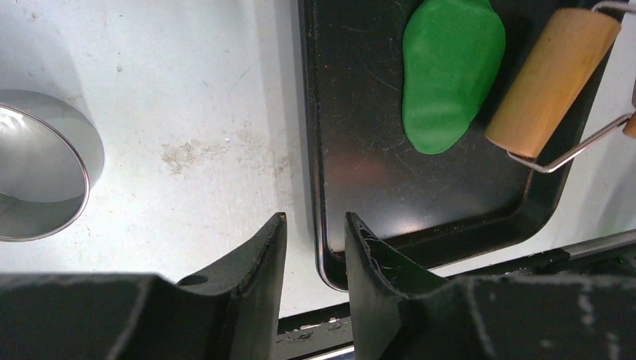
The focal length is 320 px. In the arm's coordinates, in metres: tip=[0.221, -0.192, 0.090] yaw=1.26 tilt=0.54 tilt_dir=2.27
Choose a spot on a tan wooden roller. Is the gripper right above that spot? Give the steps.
Tan wooden roller: at (579, 34)
Where the gripper would land: (278, 156)
Gap right in the picture ≈ 0.186 m
Gap up in the picture ≈ 0.079 m
Picture right, in the arm's axes = (cos(yaw), sin(yaw)) = (cos(1.26), sin(1.26)) = (0.306, 0.952)
Picture up, in the arm's axes = (-sin(yaw), cos(yaw)) = (-0.952, 0.306)
Move = gap right * picture right + gap up * picture up = 0.186 * (0.306, 0.952) + 0.079 * (-0.952, 0.306) = (-0.018, 0.201) m
Target = tip + move = (0.221, -0.192) + (-0.018, 0.201) = (0.203, 0.009) m
Length of the move = sqrt((-0.018)^2 + 0.201^2) = 0.202 m
Lined up (within 0.02 m)? 0.202 >= 0.02, so no
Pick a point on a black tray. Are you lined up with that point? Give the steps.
Black tray: at (456, 204)
Where the gripper would land: (278, 156)
Gap right in the picture ≈ 0.164 m
Gap up in the picture ≈ -0.067 m
Picture right, in the arm's axes = (cos(yaw), sin(yaw)) = (cos(1.26), sin(1.26)) = (0.306, 0.952)
Picture up, in the arm's axes = (-sin(yaw), cos(yaw)) = (-0.952, 0.306)
Move = gap right * picture right + gap up * picture up = 0.164 * (0.306, 0.952) + (-0.067) * (-0.952, 0.306) = (0.114, 0.136) m
Target = tip + move = (0.221, -0.192) + (0.114, 0.136) = (0.335, -0.056) m
Length of the move = sqrt(0.114^2 + 0.136^2) = 0.177 m
Lined up (within 0.02 m)? 0.177 >= 0.02, so no
